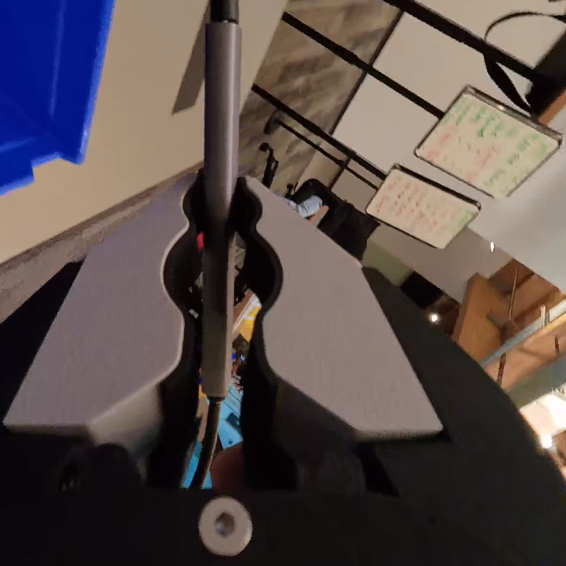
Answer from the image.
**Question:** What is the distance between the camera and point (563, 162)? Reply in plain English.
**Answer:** The estimated depth of point (563, 162) from the camera is 4176 mm.

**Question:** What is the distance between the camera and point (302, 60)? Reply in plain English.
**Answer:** The estimated depth of point (302, 60) from the camera is 2773 mm.

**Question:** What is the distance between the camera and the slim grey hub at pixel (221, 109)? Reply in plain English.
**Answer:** The estimated depth of the slim grey hub at pixel (221, 109) from the camera is 105 mm.

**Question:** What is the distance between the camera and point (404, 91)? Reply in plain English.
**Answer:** The estimated depth of point (404, 91) from the camera is 1564 mm.

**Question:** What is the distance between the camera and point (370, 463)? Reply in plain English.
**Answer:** The estimated depth of point (370, 463) from the camera is 67 mm.

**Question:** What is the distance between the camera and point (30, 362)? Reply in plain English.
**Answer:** The estimated depth of point (30, 362) from the camera is 70 mm.

